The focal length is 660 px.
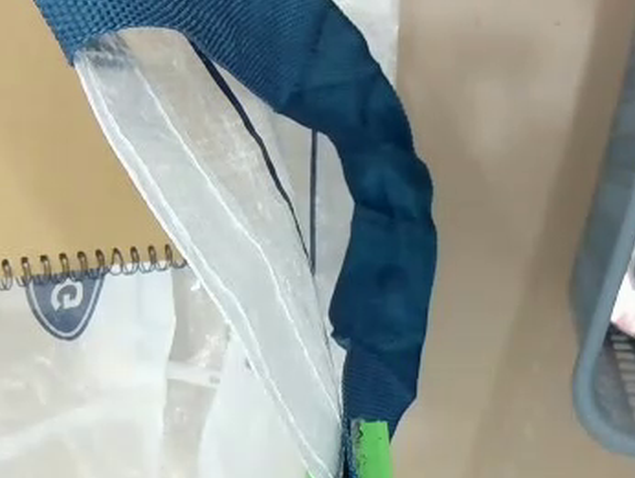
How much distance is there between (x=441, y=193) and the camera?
1.082 feet

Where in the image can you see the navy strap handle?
(382, 182)

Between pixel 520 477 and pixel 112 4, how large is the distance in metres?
0.32

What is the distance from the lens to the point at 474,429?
335 mm

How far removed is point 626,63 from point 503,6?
68 mm

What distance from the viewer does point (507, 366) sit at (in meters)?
0.33

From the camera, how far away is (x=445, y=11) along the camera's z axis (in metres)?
0.32

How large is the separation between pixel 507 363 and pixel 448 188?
3.72 inches

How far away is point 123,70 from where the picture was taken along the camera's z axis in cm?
10.4

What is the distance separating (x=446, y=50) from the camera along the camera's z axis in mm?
322

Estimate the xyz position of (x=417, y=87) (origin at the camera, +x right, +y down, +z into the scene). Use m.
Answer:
(0.049, -0.077, 0.328)

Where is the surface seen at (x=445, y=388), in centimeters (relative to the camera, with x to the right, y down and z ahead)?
(6.7, 7.8, 33.6)

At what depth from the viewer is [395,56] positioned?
323mm

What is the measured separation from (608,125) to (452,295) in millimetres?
118

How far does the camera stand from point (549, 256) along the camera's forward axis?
318mm
